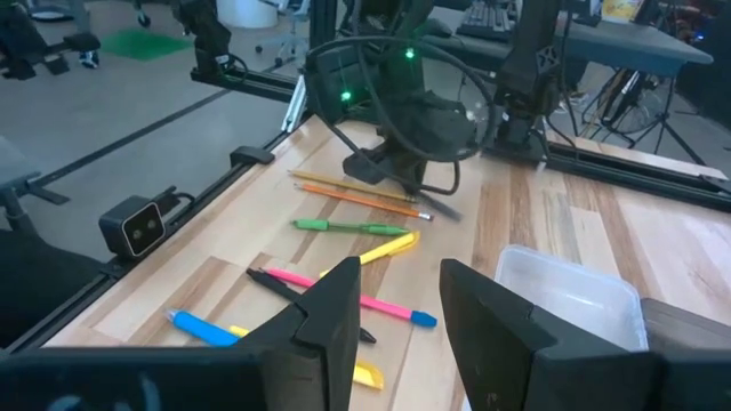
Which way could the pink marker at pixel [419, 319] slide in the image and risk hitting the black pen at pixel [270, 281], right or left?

Left

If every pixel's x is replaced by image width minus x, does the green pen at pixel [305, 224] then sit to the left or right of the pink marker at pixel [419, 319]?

Right

